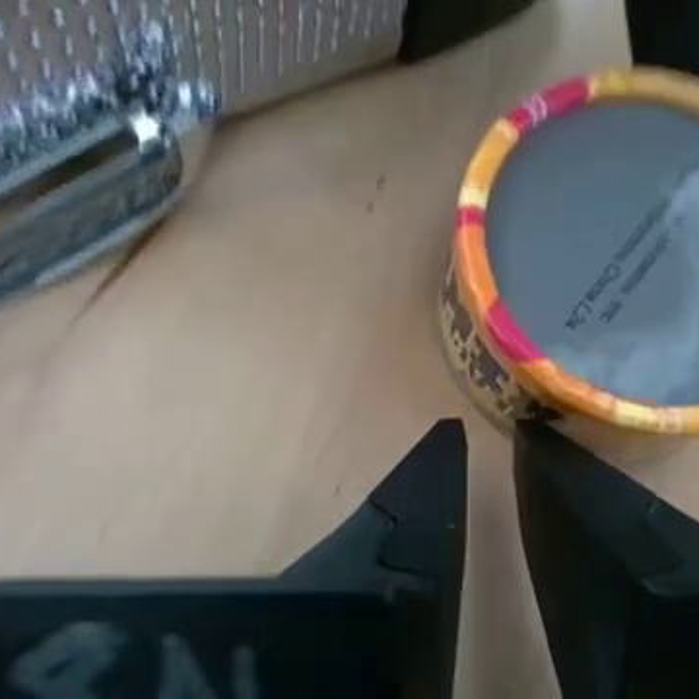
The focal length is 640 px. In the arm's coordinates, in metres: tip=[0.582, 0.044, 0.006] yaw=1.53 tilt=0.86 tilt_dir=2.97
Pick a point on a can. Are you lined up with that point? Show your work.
Can: at (643, 294)
Going straight down, the gripper lands at: (498, 456)
Gap right in the picture ≈ 0.016 m
Gap up in the picture ≈ 0.019 m
Picture right, in the arm's axes = (cos(yaw), sin(yaw)) = (cos(1.53), sin(1.53)) = (0.041, 0.999)
Picture up, in the arm's axes = (-sin(yaw), cos(yaw)) = (-0.999, 0.041)
Move = gap right × picture right + gap up × picture up = 0.016 × (0.041, 0.999) + 0.019 × (-0.999, 0.041) = (-0.018, 0.017) m
Goal = tip + move = (0.582, 0.044) + (-0.018, 0.017) = (0.564, 0.061) m
Length of the move = √((-0.018)² + 0.017²) = 0.025 m
Lined up (within 0.02 m)? 0.025 ≥ 0.02, so no
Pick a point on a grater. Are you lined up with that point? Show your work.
Grater: at (22, 115)
Going straight down, the gripper lands at: (498, 456)
Gap right in the picture ≈ -0.084 m
Gap up in the picture ≈ 0.049 m
Picture right, in the arm's axes = (cos(yaw), sin(yaw)) = (cos(1.53), sin(1.53)) = (0.041, 0.999)
Picture up, in the arm's axes = (-sin(yaw), cos(yaw)) = (-0.999, 0.041)
Move = gap right × picture right + gap up × picture up = -0.084 × (0.041, 0.999) + 0.049 × (-0.999, 0.041) = (-0.052, -0.082) m
Goal = tip + move = (0.582, 0.044) + (-0.052, -0.082) = (0.530, -0.038) m
Length of the move = √((-0.052)² + (-0.082)²) = 0.097 m
Lined up (within 0.02 m)? 0.097 ≥ 0.02, so no
